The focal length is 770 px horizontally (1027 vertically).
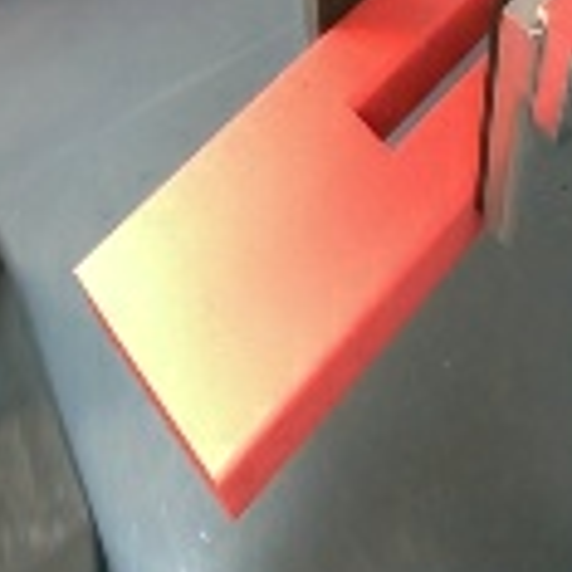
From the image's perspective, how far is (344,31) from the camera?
150 mm

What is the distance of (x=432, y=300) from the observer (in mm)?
239

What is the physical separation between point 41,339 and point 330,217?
139 millimetres

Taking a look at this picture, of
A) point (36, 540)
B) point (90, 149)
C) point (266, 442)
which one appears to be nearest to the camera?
point (266, 442)

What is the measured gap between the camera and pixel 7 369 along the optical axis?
0.233m

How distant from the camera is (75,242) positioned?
0.845 feet

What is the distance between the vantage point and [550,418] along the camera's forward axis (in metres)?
0.220

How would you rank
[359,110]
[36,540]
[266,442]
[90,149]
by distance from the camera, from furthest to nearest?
[90,149] > [36,540] > [359,110] > [266,442]

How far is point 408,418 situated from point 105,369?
0.091 meters

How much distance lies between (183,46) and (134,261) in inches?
6.53

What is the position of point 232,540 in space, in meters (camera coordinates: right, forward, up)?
(-0.014, 0.215, -0.052)

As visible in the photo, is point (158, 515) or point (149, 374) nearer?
point (149, 374)

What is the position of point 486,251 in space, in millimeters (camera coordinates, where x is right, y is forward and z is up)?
(66, 244, 8)

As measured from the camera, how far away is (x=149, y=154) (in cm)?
27.0

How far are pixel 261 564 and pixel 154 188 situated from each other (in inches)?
4.08

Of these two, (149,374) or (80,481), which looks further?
(80,481)

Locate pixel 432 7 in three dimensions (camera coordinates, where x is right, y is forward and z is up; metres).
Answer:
(0.030, 0.152, 0.043)

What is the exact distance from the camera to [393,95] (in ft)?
0.488

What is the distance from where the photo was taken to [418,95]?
15.4 centimetres

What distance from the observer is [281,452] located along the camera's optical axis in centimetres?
12.6

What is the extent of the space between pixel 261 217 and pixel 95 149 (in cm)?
15.1

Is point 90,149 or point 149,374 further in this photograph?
point 90,149

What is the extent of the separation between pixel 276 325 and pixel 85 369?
12.7cm
